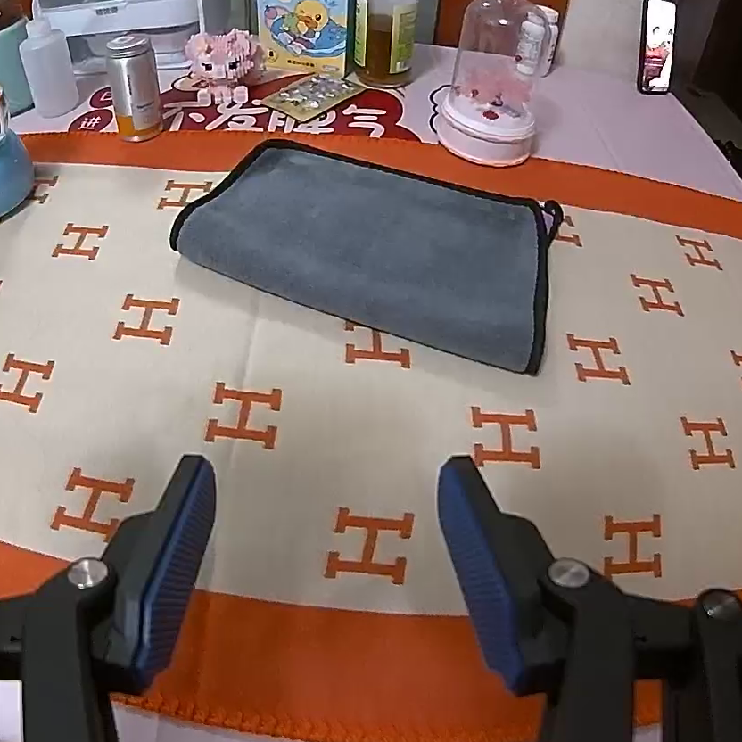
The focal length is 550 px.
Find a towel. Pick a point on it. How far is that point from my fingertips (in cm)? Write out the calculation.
Where the fingertips would meet: at (329, 475), depth ≈ 12.9 cm
Towel: at (369, 257), depth ≈ 43.0 cm
Forward = object depth − fingertip depth = 43.0 − 12.9 = 30.1 cm
Right of the fingertips ≈ 3.4 cm
Down from the fingertips ≈ -9.0 cm
Distance = √(forward² + right² + down²) = √(30.1² + 3.4² + (-9.0)²) = 31.6 cm
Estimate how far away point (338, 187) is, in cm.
48.5
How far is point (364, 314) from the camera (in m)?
0.392
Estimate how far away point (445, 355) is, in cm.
38.5
